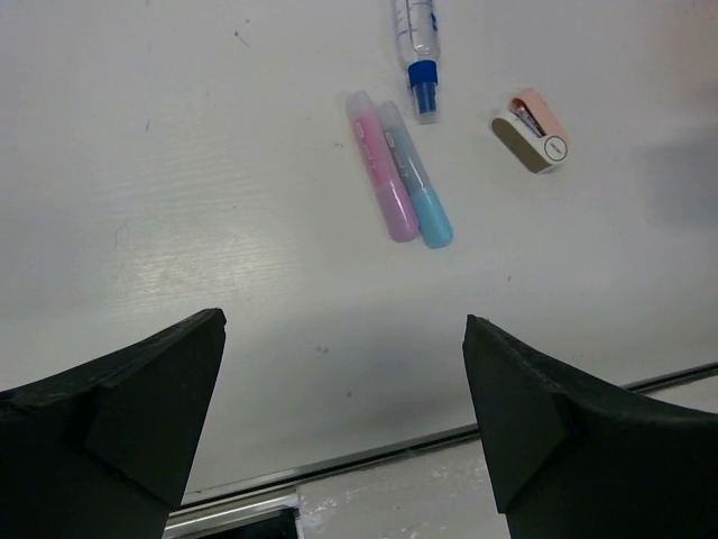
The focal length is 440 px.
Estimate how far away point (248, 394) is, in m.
0.324
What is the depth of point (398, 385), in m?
0.343
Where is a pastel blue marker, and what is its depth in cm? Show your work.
Position in the image: (434, 225)
Endpoints: (385, 102), (443, 246)
Span in the image = sqrt((443 - 385)^2 + (246 - 102)^2) = 155 px
True span ≈ 11.9 cm
Depth = focal length * true span / span in the image = 440 * 11.9 / 155 = 33.8 cm
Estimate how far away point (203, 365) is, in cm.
13.1
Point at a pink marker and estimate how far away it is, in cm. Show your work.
Position in the image: (395, 202)
Endpoints: (354, 93), (408, 241)
Span in the image = sqrt((408 - 354)^2 + (241 - 93)^2) = 158 px
True span ≈ 12.1 cm
Depth = focal length * true span / span in the image = 440 * 12.1 / 158 = 33.7 cm
